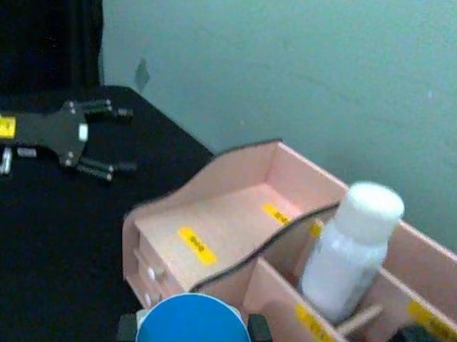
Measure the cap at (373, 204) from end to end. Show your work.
Actual span ~ 3.9 cm
Opposite edges: (356, 239), (383, 185)
Apparent span = sqrt((383 - 356)**2 + (239 - 185)**2) = 60 px
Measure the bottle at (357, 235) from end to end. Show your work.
Actual span ~ 10.0 cm
Opposite edges: (317, 310), (384, 187)
Apparent span = sqrt((384 - 317)**2 + (310 - 187)**2) = 140 px
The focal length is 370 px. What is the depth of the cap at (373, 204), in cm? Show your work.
Distance = focal length * actual span / apparent span = 370 * 3.9 / 60 = 24.1 cm
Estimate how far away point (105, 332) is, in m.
0.350
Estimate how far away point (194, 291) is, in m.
0.282
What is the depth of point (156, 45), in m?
0.732
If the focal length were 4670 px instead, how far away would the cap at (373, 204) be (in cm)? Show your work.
Distance = focal length * actual span / apparent span = 4670 * 3.9 / 60 = 303.6 cm
